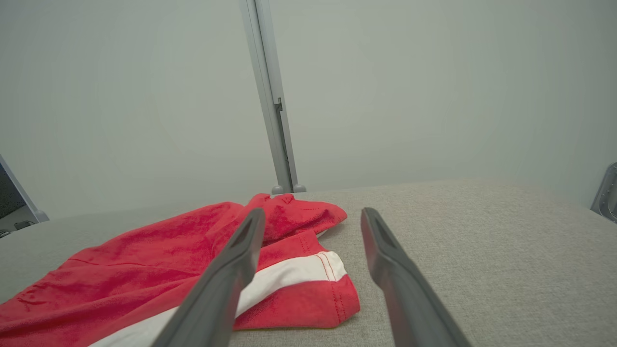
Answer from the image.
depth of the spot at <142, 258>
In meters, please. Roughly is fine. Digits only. 0.24
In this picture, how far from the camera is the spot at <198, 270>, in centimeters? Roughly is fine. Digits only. 23
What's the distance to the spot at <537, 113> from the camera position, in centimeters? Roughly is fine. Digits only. 59
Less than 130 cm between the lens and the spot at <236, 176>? yes
